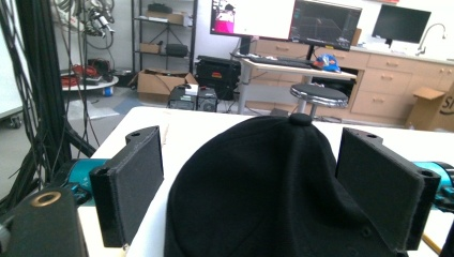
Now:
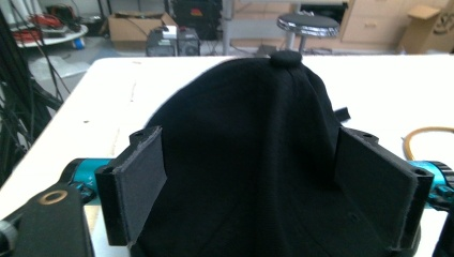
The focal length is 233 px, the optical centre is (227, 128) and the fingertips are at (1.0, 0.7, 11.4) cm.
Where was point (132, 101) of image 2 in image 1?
[165, 144]
